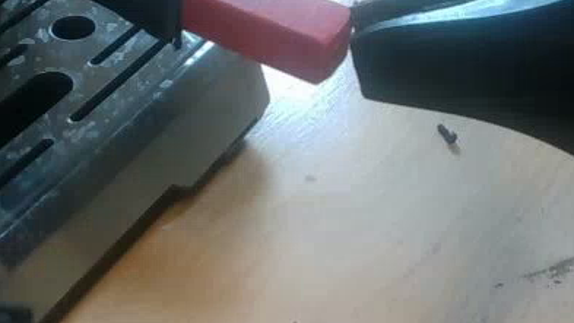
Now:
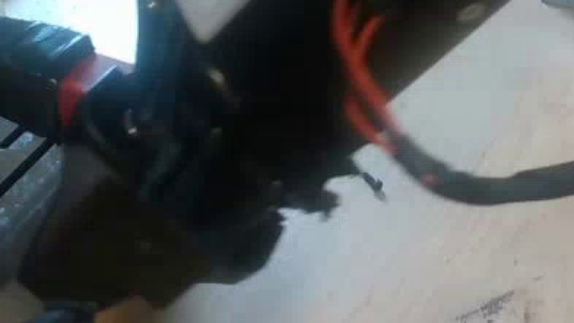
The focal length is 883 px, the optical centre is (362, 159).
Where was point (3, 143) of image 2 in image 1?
[95, 60]
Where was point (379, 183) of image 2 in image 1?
[453, 136]
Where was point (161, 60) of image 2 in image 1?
moved
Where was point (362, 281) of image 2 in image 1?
[432, 230]
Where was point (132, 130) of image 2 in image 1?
moved
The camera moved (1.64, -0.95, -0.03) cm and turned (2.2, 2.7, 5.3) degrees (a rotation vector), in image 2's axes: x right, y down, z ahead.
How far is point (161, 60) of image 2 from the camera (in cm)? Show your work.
In image 1: it moved, so can't triangulate
Depth ≈ 22.4 cm
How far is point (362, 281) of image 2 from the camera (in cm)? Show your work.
In image 1: (432, 230)
Lens distortion: small
Without the rotation = (432, 230) rotated by (-2.2, -2.7, -5.3) degrees = (398, 259)
Shift in x = 398 - 362 = 36 px
Pixels from centre = 398 - 362 = 36 px
Depth = (focal length × move right - pixels from centre × move ahead) / shift = (883 × 1.64 - 36 × (-0.03)) / 36 = (1448.12 - (-1.08)) / 36 = 1449.2 / 36 = 40.3 cm
